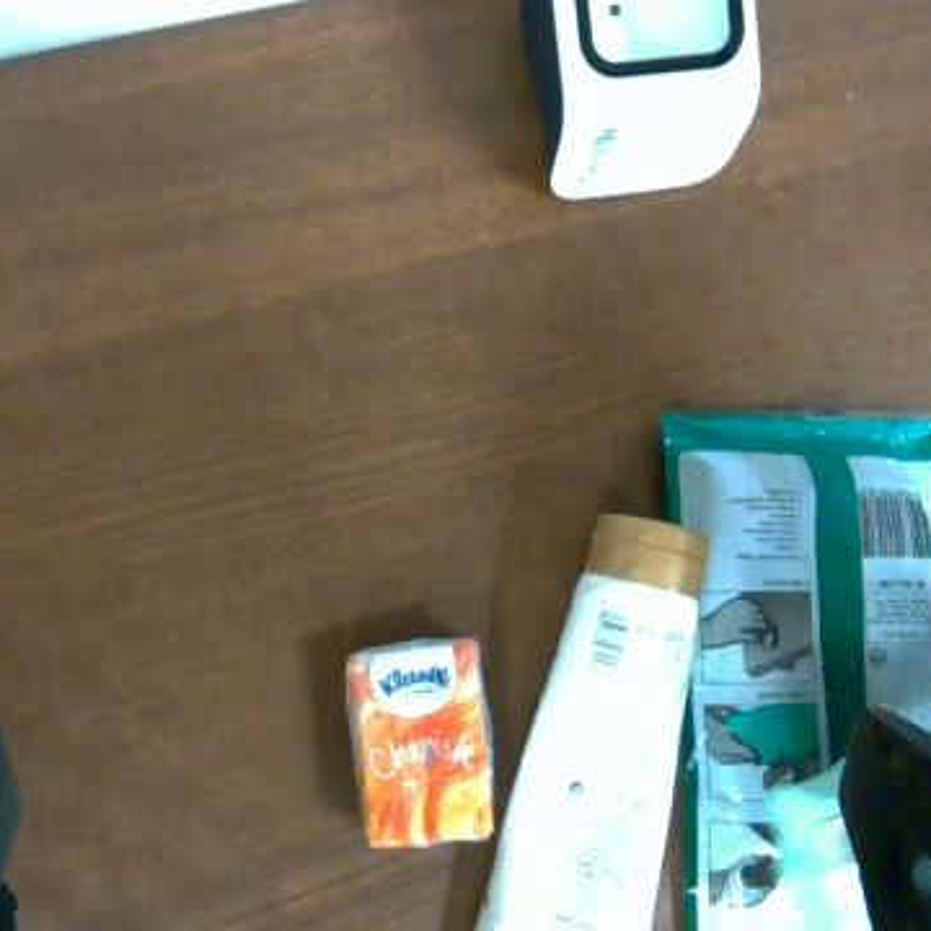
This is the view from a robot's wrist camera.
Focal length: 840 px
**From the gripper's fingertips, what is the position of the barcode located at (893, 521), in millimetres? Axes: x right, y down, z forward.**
(208, -10, 281)

